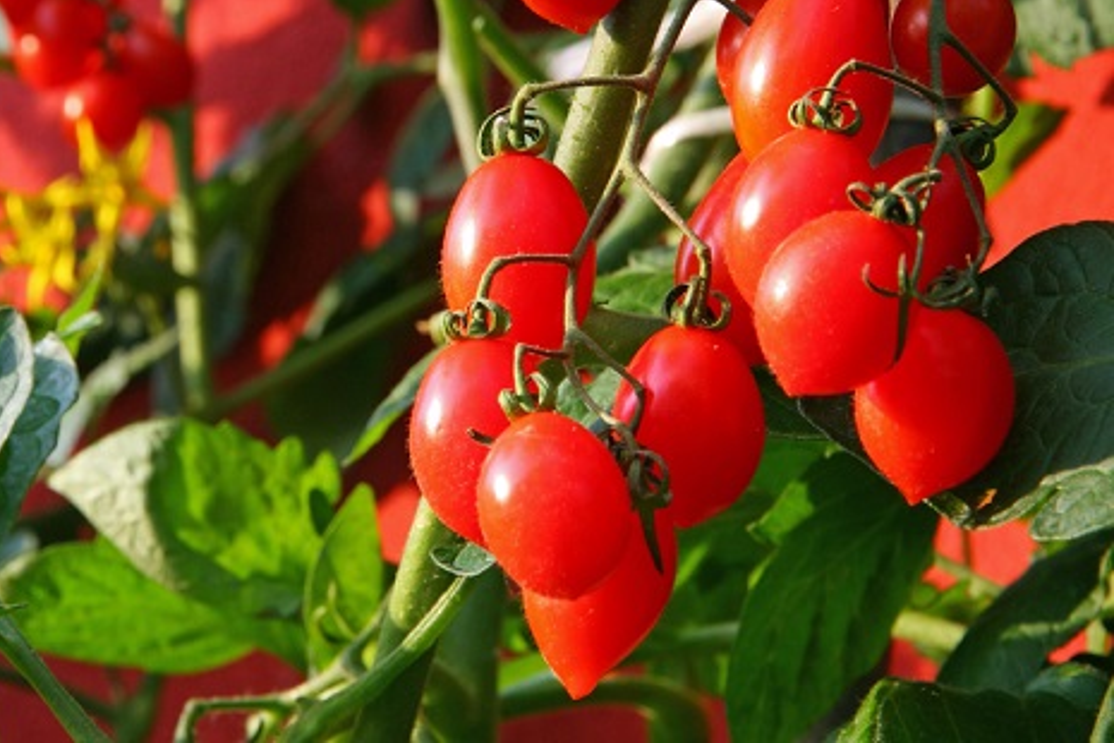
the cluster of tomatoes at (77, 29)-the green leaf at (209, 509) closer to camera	green leaf
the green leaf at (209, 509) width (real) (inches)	1.6
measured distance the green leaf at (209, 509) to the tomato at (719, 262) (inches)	8.5
